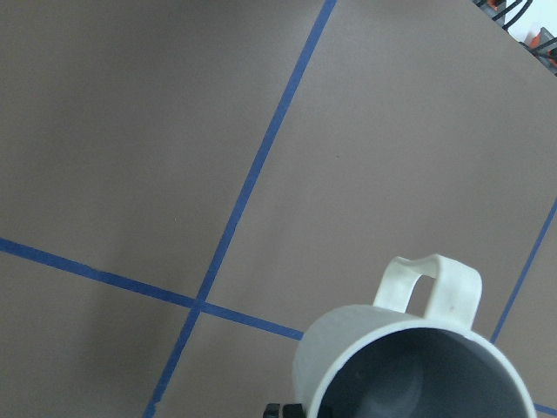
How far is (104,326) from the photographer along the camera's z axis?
35.1cm

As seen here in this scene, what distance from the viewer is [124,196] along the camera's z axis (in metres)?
0.34

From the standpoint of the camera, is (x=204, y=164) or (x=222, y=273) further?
(x=222, y=273)

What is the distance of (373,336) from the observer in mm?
153

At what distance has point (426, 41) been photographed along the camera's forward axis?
16.44 inches

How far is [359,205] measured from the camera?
16.67 inches

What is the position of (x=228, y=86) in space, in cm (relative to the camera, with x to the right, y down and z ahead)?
(-4.4, -10.9, 35.4)

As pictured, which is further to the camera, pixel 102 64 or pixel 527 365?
pixel 527 365

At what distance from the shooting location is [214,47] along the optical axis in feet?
1.13

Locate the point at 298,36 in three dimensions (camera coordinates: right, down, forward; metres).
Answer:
(0.017, -0.159, 0.368)

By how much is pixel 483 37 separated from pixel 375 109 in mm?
157

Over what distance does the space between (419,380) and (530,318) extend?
1.467ft

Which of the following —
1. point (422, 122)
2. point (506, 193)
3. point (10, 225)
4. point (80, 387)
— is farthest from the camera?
point (506, 193)

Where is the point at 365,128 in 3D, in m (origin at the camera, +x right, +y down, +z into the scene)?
(0.087, -0.084, 0.410)

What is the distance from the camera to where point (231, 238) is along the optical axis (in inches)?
14.92

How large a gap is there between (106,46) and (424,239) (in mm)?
370

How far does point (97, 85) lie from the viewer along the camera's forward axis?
0.32m

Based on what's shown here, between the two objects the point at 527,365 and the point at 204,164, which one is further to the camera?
the point at 527,365

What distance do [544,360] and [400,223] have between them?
1.137 feet

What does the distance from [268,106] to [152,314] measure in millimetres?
216

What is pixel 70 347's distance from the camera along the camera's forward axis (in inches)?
13.54

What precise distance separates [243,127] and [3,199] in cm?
19.9

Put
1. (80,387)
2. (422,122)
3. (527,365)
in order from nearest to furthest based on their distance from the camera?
(80,387) < (422,122) < (527,365)
